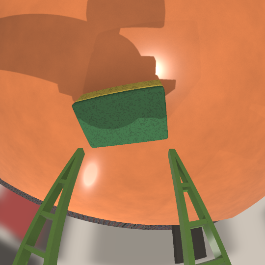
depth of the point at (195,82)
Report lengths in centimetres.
Approx. 12.3 cm.
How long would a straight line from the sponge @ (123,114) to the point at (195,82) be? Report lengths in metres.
Approx. 0.083 m.
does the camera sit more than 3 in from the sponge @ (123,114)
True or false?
True.
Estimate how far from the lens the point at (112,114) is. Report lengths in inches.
Approx. 4.8 in.
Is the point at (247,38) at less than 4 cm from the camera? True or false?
False.
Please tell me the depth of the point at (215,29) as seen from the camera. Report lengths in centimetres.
Approx. 8.6 cm.
